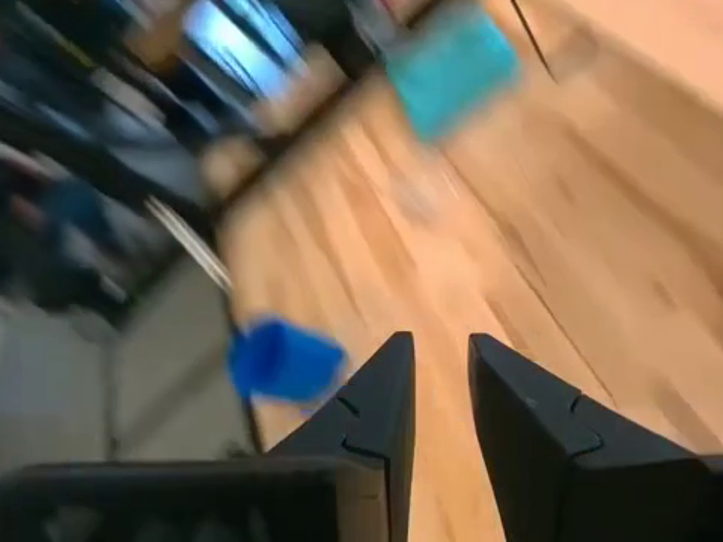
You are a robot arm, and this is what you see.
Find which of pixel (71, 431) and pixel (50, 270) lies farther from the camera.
pixel (71, 431)
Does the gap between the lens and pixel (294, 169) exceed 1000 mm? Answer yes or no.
no
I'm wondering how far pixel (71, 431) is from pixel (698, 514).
2838 mm
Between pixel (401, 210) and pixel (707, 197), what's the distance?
325 mm
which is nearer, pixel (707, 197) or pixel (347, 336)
pixel (707, 197)
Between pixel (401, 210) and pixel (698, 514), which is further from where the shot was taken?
pixel (401, 210)
